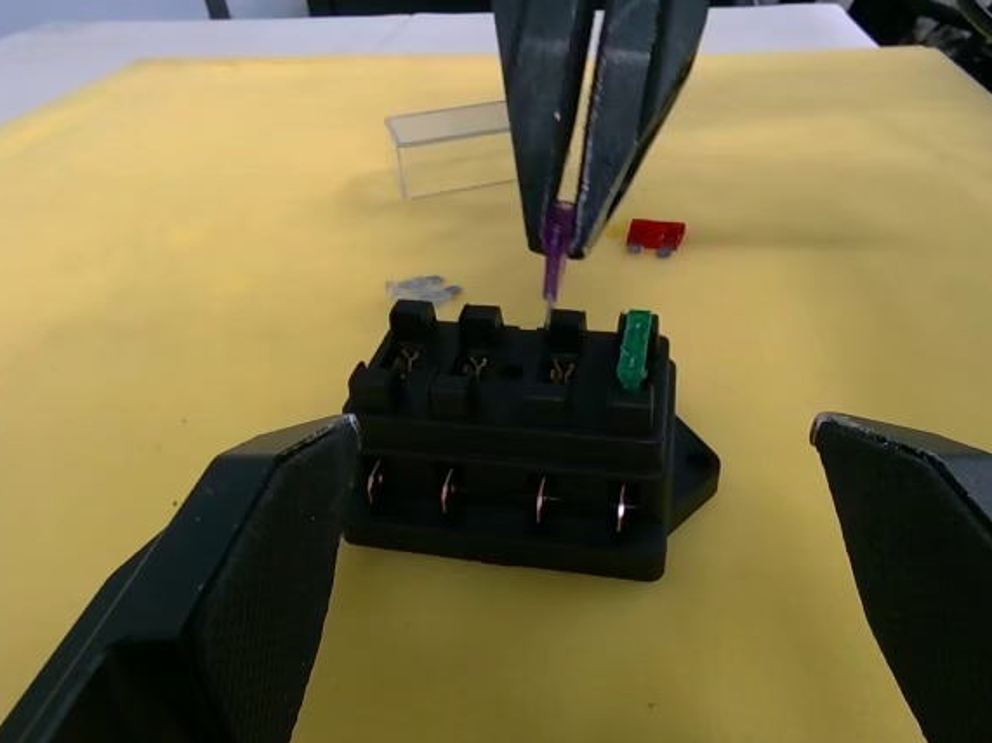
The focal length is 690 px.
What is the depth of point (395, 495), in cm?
13.8
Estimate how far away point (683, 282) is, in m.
0.213
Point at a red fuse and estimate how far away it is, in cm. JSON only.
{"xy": [657, 236], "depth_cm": 22.6}
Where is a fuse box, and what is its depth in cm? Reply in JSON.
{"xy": [520, 457], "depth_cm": 12.8}
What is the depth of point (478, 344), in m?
0.140
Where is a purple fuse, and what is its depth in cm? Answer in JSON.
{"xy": [556, 256], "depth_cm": 11.8}
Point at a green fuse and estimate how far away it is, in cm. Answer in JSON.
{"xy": [636, 349], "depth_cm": 12.6}
